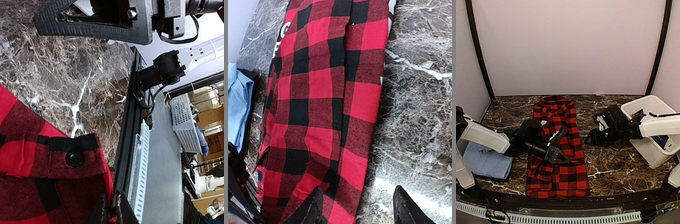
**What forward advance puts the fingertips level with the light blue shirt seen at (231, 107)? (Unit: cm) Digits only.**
24.0

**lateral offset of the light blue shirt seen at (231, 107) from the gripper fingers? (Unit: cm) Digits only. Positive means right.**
-33.4

